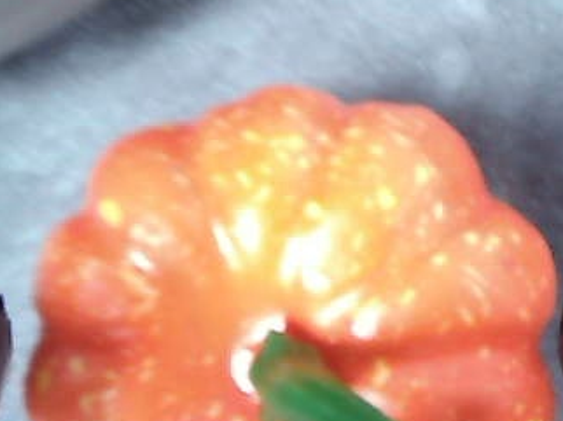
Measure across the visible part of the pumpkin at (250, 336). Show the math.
Real span ≈ 7.0 cm
Endpoints: (39, 336), (541, 336)
Apparent span = 541 - 39 = 502 px
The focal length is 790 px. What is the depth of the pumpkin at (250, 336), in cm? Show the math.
Distance = focal length · real span / apparent span = 790 · 7.0 / 502 = 11.0 cm
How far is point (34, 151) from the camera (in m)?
0.175
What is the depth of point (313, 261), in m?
0.104
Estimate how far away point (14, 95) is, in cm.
17.8
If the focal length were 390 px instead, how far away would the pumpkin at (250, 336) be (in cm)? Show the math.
Distance = focal length · real span / apparent span = 390 · 7.0 / 502 = 5.4 cm
